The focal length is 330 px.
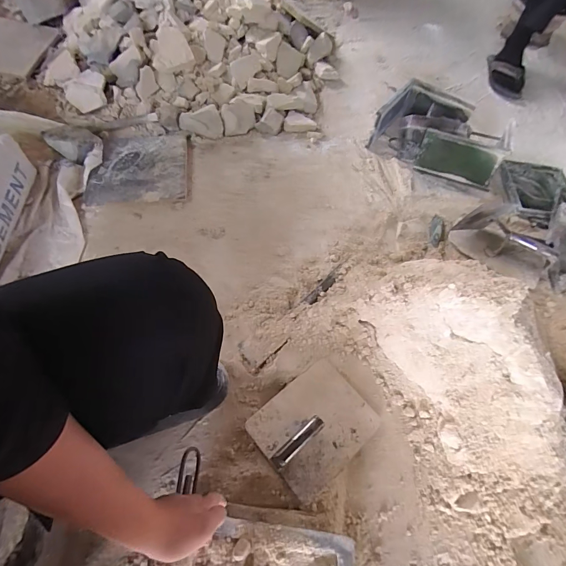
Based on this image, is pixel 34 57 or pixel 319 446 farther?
pixel 34 57

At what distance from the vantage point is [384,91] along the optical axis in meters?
1.146

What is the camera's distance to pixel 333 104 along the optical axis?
1076 mm

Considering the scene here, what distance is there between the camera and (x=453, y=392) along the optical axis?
0.598 metres

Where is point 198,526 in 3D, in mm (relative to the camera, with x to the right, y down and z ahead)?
(-88, 254, 350)

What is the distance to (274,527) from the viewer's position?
0.445 meters

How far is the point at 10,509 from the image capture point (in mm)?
421

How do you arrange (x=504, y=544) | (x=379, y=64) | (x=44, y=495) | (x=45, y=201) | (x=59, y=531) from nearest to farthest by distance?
(x=44, y=495), (x=59, y=531), (x=504, y=544), (x=45, y=201), (x=379, y=64)

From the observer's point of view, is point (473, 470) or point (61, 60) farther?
point (61, 60)

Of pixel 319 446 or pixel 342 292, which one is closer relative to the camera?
pixel 319 446

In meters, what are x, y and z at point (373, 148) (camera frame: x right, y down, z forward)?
(0.273, -0.404, 1.006)

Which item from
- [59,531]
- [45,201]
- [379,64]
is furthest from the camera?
[379,64]

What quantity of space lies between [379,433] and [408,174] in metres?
0.681

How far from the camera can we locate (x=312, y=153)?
981 millimetres

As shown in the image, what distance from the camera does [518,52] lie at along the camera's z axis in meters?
1.174

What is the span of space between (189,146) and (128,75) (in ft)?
0.873

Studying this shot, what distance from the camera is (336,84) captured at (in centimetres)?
112.6

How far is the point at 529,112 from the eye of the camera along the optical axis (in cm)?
116.8

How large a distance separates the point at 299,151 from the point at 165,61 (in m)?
0.453

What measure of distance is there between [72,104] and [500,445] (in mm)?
1279

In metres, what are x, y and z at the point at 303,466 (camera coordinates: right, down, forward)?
(0.036, 0.315, 0.573)

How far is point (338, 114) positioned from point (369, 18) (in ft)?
2.116

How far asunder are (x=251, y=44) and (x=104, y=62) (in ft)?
1.435
